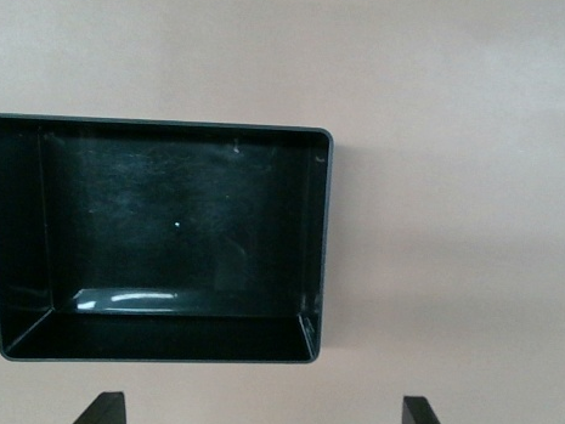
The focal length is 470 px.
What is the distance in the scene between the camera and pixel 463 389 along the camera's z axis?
603mm

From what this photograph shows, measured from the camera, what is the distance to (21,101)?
524mm

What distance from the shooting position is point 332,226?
561 mm

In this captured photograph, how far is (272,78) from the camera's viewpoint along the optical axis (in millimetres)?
530

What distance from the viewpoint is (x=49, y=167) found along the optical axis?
0.534 meters

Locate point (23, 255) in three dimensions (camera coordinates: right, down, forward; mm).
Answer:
(-273, 47, 502)

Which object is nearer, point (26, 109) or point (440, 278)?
point (26, 109)

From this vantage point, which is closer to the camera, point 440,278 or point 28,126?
point 28,126

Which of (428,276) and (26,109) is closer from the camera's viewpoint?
(26,109)

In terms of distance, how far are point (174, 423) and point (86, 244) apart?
0.253 m

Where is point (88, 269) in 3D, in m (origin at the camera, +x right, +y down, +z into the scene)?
(-0.228, 0.067, 0.555)

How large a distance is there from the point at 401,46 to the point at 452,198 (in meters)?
0.186

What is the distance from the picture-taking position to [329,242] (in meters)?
0.564

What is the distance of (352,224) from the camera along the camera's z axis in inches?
22.09

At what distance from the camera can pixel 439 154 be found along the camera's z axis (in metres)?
0.551

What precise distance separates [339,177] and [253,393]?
294 millimetres

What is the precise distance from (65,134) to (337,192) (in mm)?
311

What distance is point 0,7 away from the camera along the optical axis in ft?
1.665

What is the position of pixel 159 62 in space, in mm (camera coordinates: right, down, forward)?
(-133, -162, 523)

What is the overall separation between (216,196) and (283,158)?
8.8 cm

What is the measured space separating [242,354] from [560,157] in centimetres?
44.0
